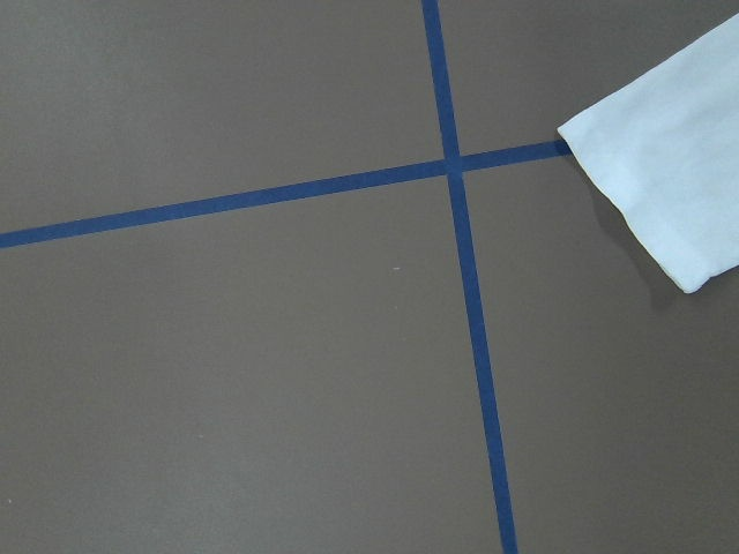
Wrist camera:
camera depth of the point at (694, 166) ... 12.9 inches
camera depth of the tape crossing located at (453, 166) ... 13.4 inches
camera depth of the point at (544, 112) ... 13.2 inches
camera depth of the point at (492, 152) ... 13.3 inches
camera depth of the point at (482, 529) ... 13.8 inches
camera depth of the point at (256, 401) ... 14.1 inches
